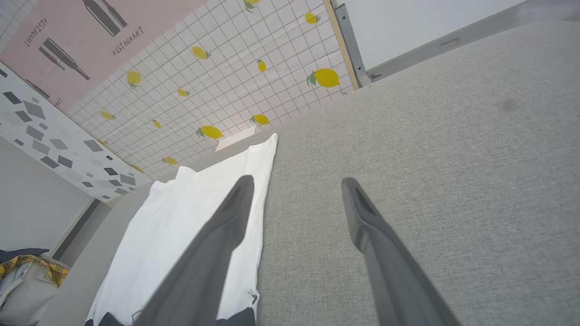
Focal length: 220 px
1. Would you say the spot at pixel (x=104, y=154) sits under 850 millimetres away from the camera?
nope
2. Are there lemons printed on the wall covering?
Yes, there are.
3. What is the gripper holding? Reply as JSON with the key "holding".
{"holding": null}
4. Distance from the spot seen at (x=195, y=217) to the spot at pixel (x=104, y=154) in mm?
about 1234 millimetres
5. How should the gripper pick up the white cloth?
Pinch it gently by an edge or corner and lift slowly so it doesn't snag.
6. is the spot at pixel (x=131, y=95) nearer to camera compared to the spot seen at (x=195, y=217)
nope
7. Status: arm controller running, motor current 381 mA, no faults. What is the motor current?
381 mA
